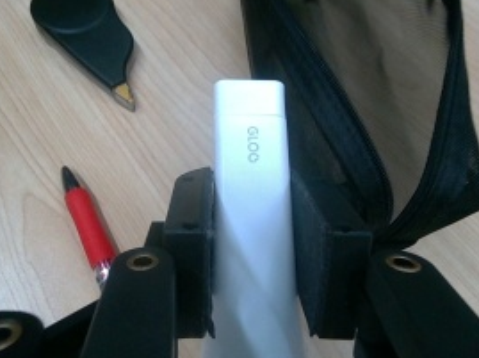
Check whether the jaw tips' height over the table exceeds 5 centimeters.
yes
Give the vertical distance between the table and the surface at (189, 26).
0.0 centimeters
